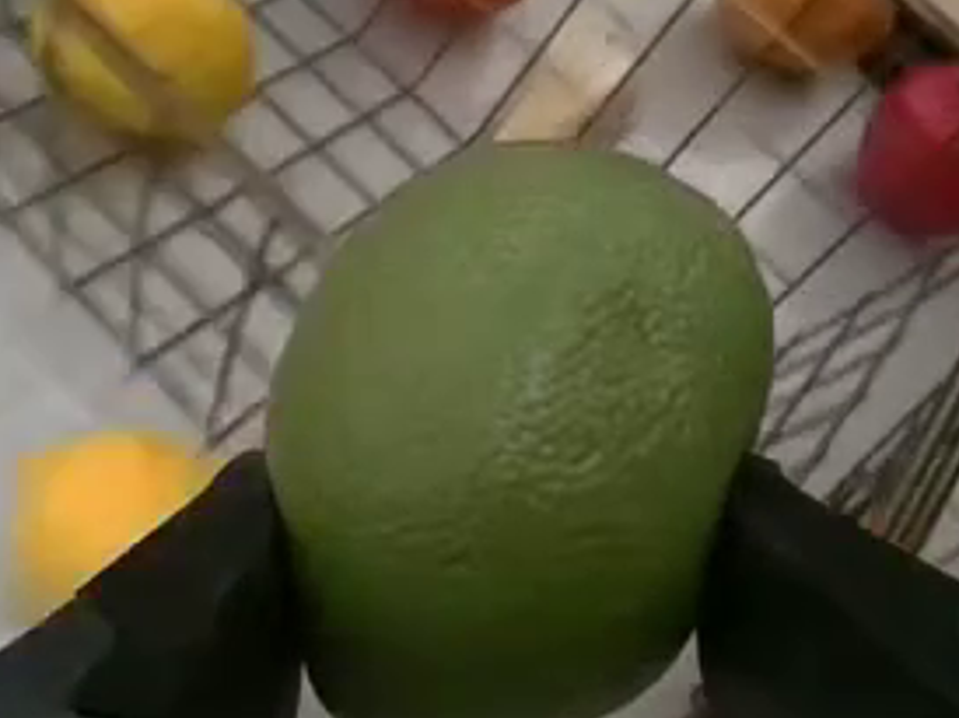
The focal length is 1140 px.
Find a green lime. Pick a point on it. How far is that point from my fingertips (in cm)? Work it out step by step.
Where the fingertips would meet: at (497, 515), depth ≈ 11.0 cm
Green lime: at (512, 436), depth ≈ 8.4 cm
Ahead = object depth - fingertip depth = 8.4 - 11.0 = -2.6 cm
Right of the fingertips ≈ -0.1 cm
Down from the fingertips ≈ -1.0 cm
Straight-line distance = sqrt(ahead^2 + right^2 + down^2) = sqrt((-2.6)^2 + (-0.1)^2 + (-1.0)^2) = 2.8 cm
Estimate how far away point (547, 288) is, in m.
0.09
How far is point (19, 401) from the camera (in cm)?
28.4
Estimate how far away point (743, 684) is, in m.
0.09
